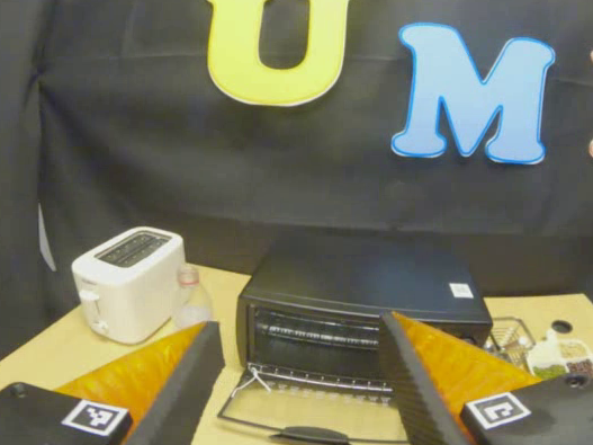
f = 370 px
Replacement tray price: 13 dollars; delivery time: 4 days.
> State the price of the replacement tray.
The replacement tray costs 13 dollars.
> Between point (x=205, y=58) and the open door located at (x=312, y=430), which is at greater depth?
point (x=205, y=58)
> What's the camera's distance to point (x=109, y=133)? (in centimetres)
approx. 82.1cm
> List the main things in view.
White toaster, clear bottle, black toaster oven, wire basket, table, large letters, black backdrop, gripper fingers
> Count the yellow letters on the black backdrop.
There is one yellow letter on the backdrop.
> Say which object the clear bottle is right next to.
The clear bottle is right next to the white toaster.
